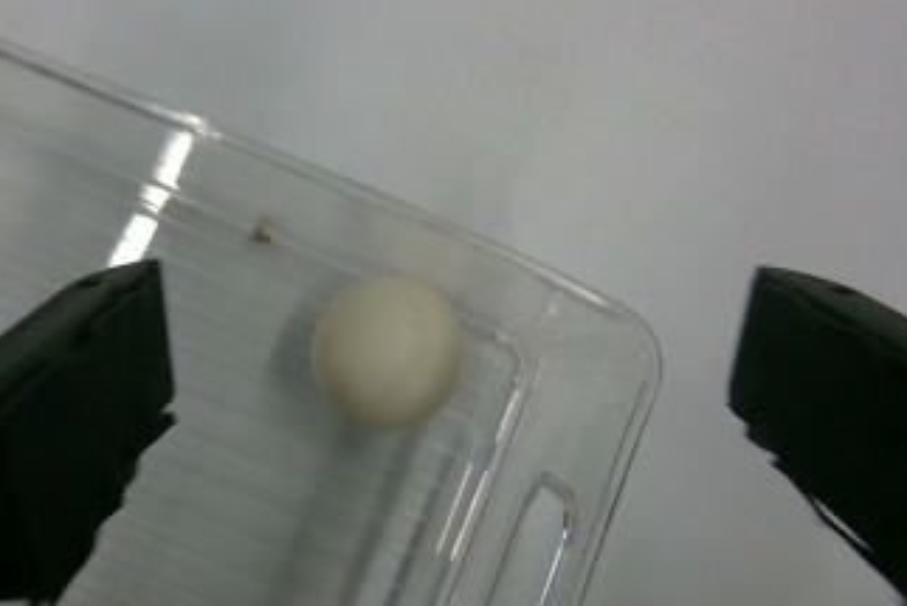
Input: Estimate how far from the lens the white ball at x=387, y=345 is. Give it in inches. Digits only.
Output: 6.1
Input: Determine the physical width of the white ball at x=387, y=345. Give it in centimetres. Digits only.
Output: 3.9
